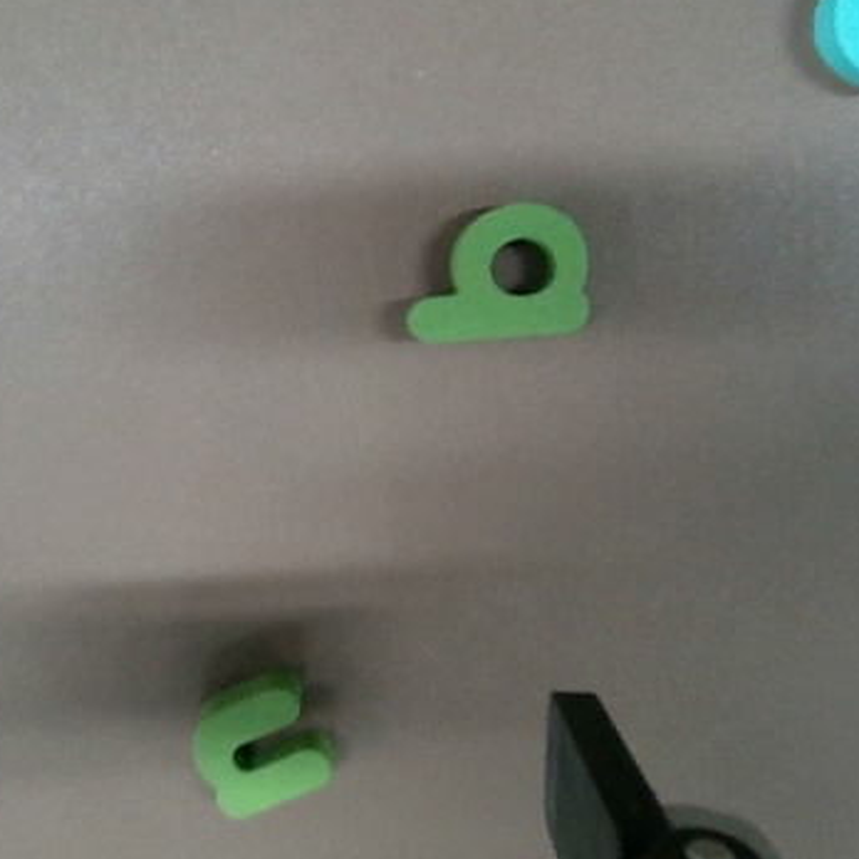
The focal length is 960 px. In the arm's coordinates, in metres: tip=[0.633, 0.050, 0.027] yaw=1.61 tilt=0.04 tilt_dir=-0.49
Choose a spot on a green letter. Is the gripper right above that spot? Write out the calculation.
Green letter: at (258, 741)
Where the gripper would land: (276, 678)
Gap right in the picture ≈ -0.005 m
Gap up in the picture ≈ -0.017 m
Picture right, in the arm's axes = (cos(yaw), sin(yaw)) = (cos(1.61), sin(1.61)) = (-0.039, 0.999)
Picture up, in the arm's axes = (-sin(yaw), cos(yaw)) = (-0.999, -0.039)
Move = gap right × picture right + gap up × picture up = -0.005 × (-0.039, 0.999) + (-0.017) × (-0.999, -0.039) = (0.017, -0.004) m
New position = tip + move = (0.633, 0.050) + (0.017, -0.004) = (0.650, 0.046) m
Distance to move = √(0.017² + (-0.004)²) = 0.017 m
Lined up (within 0.02 m)? 0.017 < 0.02, so yes
